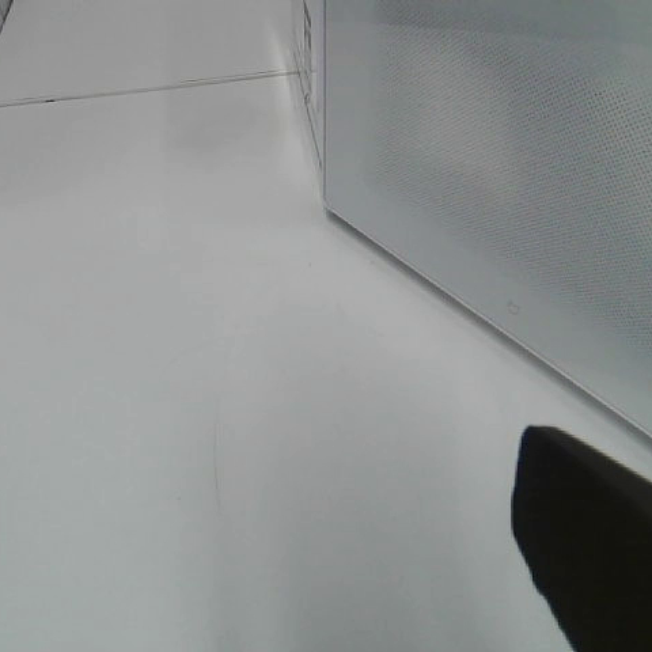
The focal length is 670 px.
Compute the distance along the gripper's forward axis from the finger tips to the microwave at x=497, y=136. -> About 268 mm, forward only.
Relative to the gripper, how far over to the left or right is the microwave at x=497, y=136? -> It comes to 142 mm right.
